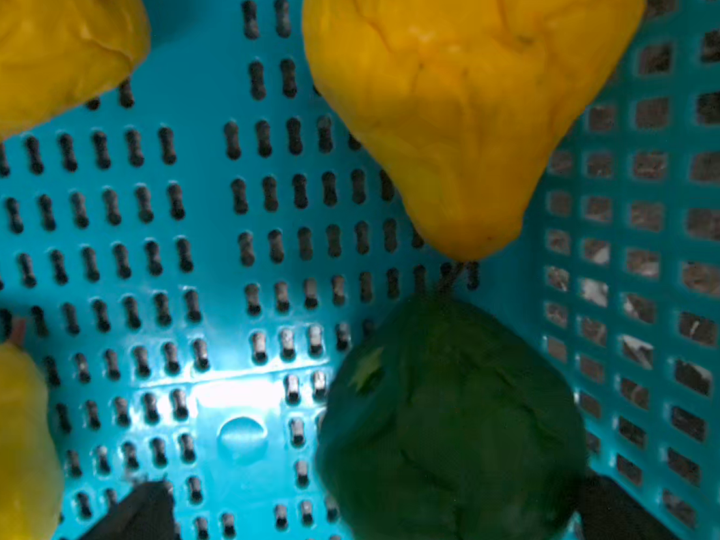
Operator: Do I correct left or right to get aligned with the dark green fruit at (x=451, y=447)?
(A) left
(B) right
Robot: B
